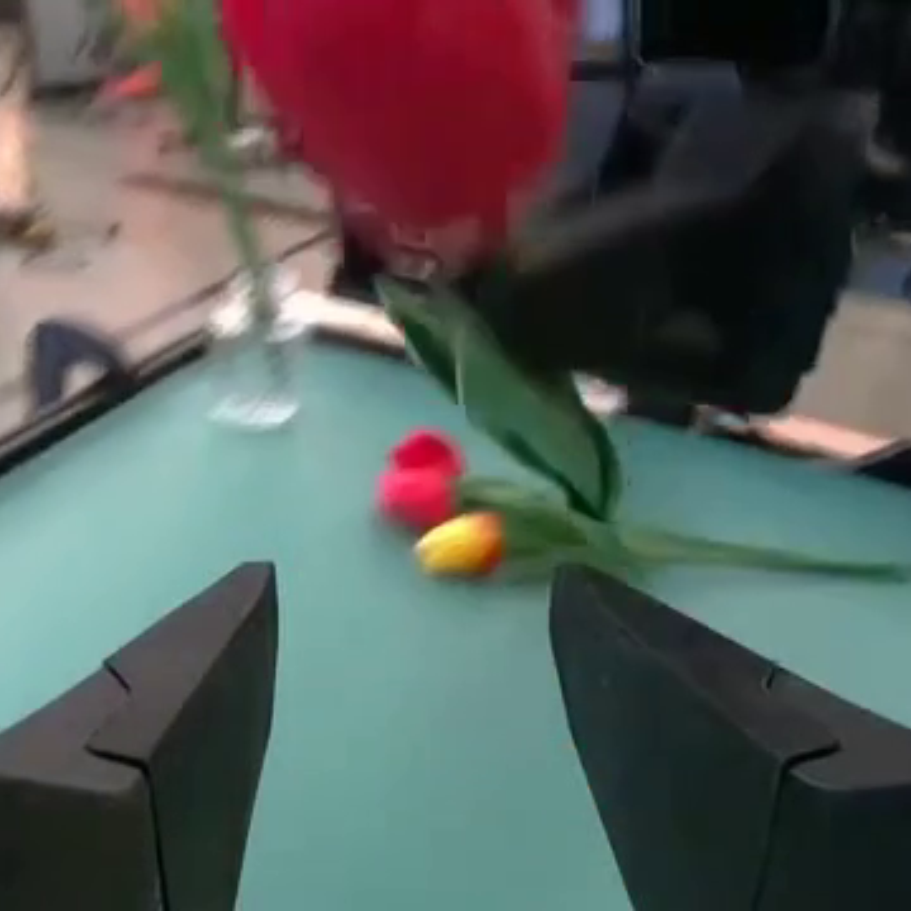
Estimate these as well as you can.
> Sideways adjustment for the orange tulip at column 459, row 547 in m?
0.049 to the right
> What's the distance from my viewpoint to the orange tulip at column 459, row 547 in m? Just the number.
0.453
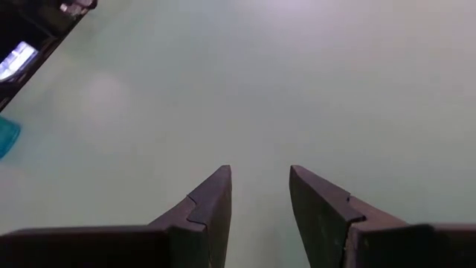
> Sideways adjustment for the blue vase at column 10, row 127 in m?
0.349 to the left
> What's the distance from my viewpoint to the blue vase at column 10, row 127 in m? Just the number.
0.348
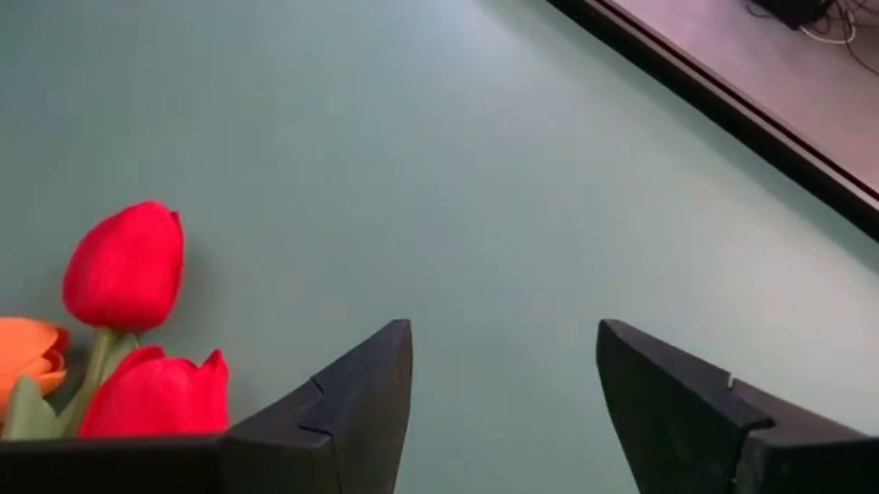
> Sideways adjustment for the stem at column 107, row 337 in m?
0.126 to the left
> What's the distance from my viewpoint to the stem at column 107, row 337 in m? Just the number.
0.147
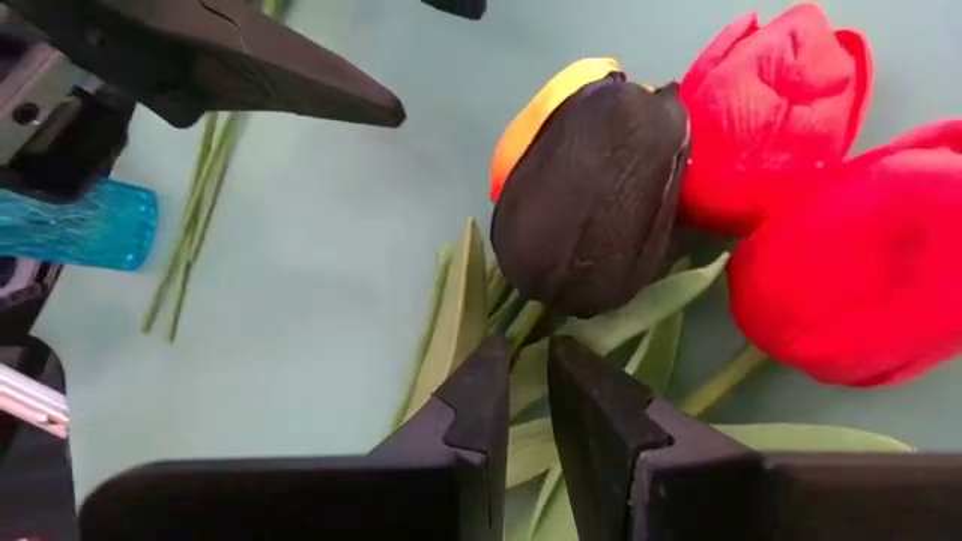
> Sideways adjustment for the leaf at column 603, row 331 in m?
0.016 to the right
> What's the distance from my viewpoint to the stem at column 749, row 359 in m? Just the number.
0.102
